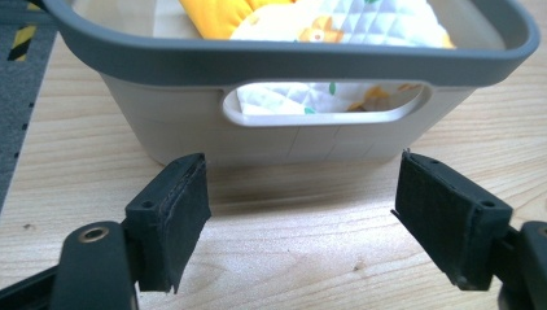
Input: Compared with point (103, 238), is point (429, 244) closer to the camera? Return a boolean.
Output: false
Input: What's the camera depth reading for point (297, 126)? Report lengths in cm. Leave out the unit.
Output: 12.5
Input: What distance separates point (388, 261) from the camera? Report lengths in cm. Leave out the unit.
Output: 15.0
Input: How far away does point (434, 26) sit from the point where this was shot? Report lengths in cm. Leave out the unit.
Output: 13.3
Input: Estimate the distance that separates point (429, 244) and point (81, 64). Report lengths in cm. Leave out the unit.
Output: 22.3
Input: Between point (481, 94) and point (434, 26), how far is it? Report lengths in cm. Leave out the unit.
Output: 14.5
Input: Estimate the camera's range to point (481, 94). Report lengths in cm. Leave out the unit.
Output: 23.8
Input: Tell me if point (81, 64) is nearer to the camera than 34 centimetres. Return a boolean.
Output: true
